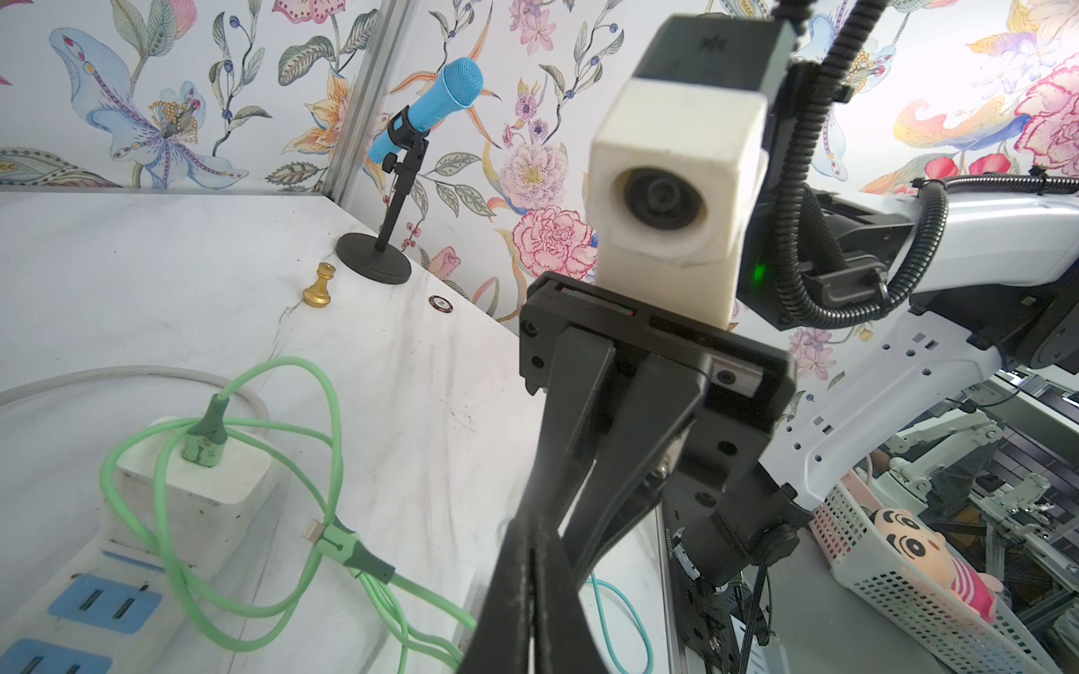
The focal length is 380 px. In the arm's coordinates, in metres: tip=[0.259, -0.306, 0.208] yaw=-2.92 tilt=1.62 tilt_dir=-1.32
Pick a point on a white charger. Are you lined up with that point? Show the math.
White charger: pixel (193, 496)
Where the gripper would land, going straight down: below the picture
Offset right in the picture ≈ -0.107 m
Offset up in the picture ≈ 0.057 m
Picture right, in the arm's axes = (cos(yaw), sin(yaw)) = (cos(-2.92), sin(-2.92)) = (-0.976, -0.220)
Picture up, in the arm's axes = (-sin(yaw), cos(yaw)) = (0.220, -0.976)
Move = offset right × picture right + offset up × picture up = -0.107 × (-0.976, -0.220) + 0.057 × (0.220, -0.976) = (0.117, -0.032) m
New position = tip + move = (0.259, -0.306) + (0.117, -0.032) = (0.376, -0.338) m
Distance to move = √(0.117² + (-0.032)²) = 0.121 m
Lined up (within 0.02 m)? 0.121 ≥ 0.02, so no
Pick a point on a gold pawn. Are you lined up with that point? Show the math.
Gold pawn: pixel (319, 285)
Where the gripper would land, going straight down: below the picture
Offset right in the picture ≈ -0.190 m
Offset up in the picture ≈ 0.348 m
Picture right, in the arm's axes = (cos(yaw), sin(yaw)) = (cos(-2.92), sin(-2.92)) = (-0.976, -0.220)
Picture up, in the arm's axes = (-sin(yaw), cos(yaw)) = (0.220, -0.976)
Move = offset right × picture right + offset up × picture up = -0.190 × (-0.976, -0.220) + 0.348 × (0.220, -0.976) = (0.262, -0.298) m
New position = tip + move = (0.259, -0.306) + (0.262, -0.298) = (0.521, -0.604) m
Distance to move = √(0.262² + (-0.298)²) = 0.397 m
Lined up (within 0.02 m)? 0.397 ≥ 0.02, so no
